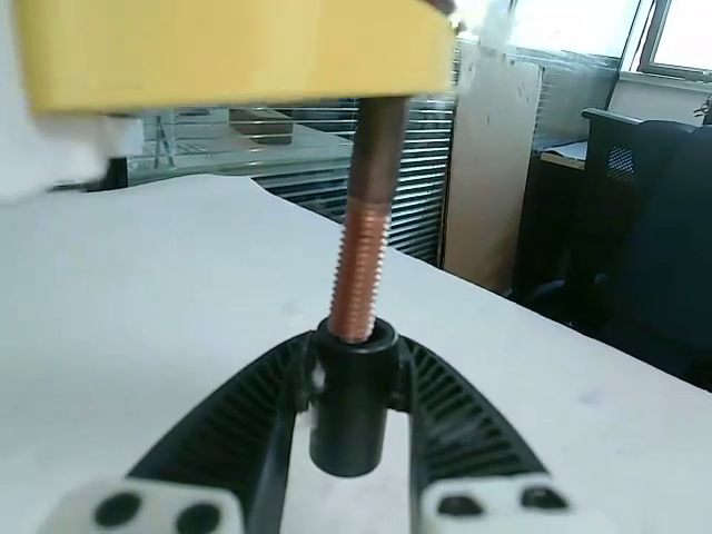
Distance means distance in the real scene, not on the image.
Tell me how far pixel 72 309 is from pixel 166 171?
0.396m

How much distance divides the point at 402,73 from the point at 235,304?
0.375 meters

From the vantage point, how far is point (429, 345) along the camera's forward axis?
0.411m

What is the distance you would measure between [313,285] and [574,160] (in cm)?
137.8

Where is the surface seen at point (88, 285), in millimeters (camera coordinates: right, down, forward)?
(-236, 15, 428)

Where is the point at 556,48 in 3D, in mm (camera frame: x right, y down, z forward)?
(537, -619, 1425)

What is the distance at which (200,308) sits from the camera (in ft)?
1.368

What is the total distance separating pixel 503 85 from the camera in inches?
45.25

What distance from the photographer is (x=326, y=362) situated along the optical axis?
0.119 metres

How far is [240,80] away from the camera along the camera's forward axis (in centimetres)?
6.0

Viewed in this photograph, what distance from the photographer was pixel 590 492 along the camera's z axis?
11.49 inches

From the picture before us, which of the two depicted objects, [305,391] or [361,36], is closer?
[361,36]

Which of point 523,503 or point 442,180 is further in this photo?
point 442,180

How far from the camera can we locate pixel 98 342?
360 millimetres

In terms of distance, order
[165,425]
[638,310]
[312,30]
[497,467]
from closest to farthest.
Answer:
[312,30] → [497,467] → [165,425] → [638,310]

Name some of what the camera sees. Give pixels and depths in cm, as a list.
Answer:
- black sleeve [356,399]: 12.1 cm

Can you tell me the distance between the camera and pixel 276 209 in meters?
0.665

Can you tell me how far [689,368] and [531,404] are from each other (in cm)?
19.6
